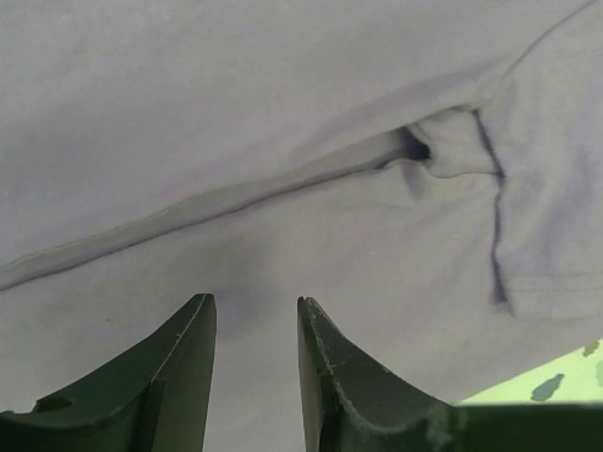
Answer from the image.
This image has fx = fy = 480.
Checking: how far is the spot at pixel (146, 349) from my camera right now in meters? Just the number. 0.096
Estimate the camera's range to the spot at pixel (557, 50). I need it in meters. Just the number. 0.193
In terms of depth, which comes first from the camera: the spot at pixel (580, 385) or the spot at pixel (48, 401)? spot at pixel (48, 401)
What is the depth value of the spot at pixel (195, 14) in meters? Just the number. 0.153
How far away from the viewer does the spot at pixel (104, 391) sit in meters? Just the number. 0.075
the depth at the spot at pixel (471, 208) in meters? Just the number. 0.202
